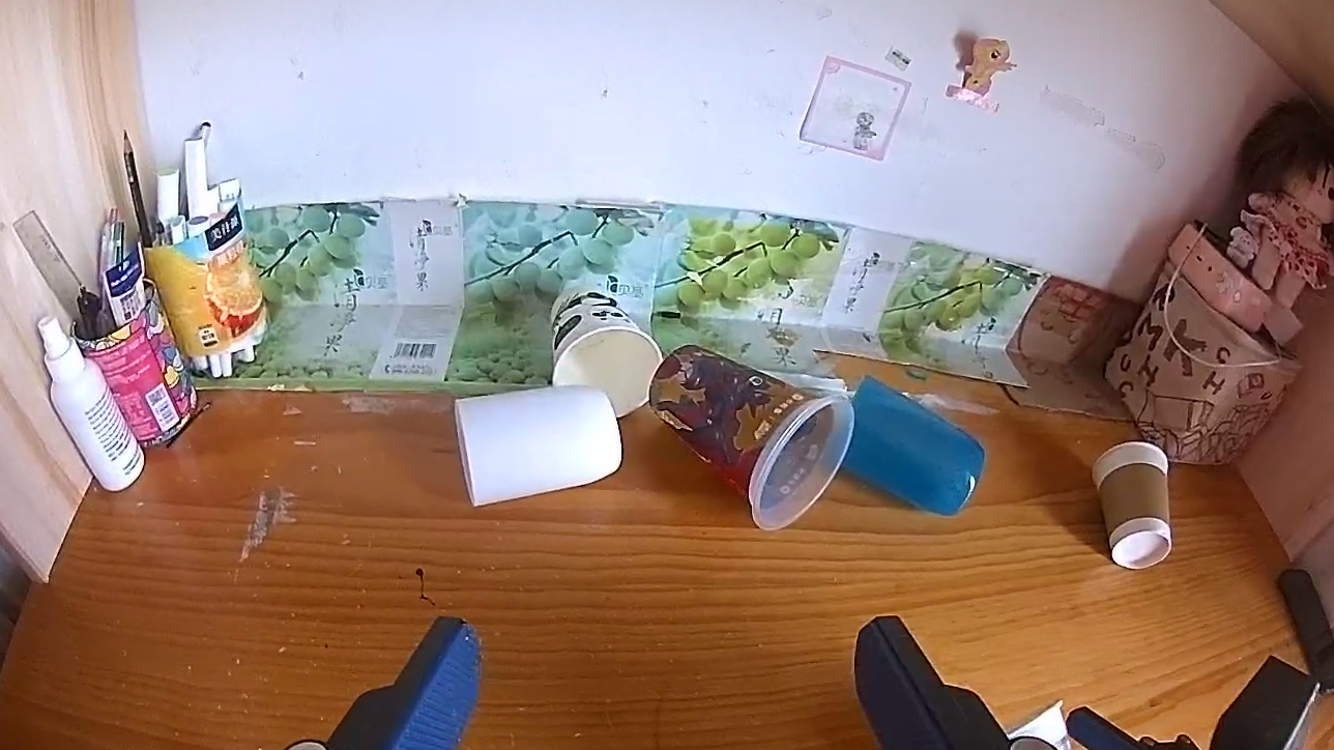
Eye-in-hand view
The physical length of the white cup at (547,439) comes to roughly 9.2 centimeters.
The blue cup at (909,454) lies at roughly 39.5 centimeters from the camera.
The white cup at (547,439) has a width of 5.9 centimeters.
